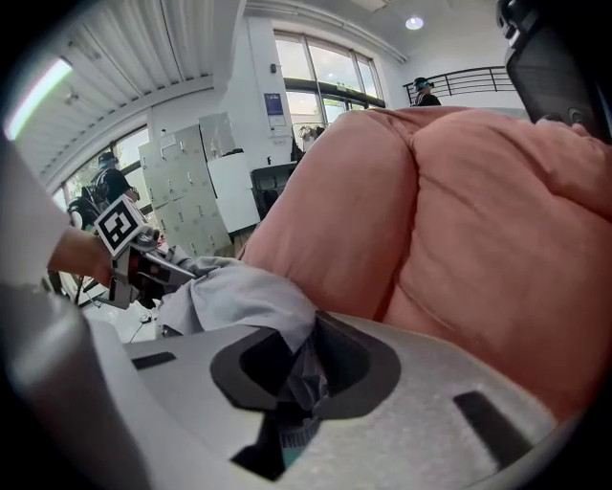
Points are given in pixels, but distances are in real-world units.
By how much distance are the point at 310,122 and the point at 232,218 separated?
2373 millimetres

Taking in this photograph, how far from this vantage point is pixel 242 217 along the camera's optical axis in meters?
1.93

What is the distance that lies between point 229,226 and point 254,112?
1.99m

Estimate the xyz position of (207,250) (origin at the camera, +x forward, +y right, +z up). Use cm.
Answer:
(185.5, -148.2, -16.0)

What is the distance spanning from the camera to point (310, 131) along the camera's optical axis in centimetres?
231.1

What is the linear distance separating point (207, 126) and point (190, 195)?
3.188ft

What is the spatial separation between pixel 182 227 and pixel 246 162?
1.27m

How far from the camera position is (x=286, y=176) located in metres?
2.45

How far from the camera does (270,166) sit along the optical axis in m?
1.98

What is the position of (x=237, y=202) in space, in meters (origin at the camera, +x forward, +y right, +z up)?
(1.836, -0.985, 0.513)

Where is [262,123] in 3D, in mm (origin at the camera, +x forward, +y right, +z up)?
(2017, -798, 1991)

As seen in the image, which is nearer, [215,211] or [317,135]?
[215,211]

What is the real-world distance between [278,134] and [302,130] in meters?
0.50

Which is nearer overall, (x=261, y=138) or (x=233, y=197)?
(x=233, y=197)

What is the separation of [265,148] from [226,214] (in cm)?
134.2

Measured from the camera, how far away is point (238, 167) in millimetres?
1694

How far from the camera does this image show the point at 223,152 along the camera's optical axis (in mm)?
1607

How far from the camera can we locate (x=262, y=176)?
215.9 centimetres

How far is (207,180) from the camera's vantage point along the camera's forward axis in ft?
5.28

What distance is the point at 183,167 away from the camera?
1.40m
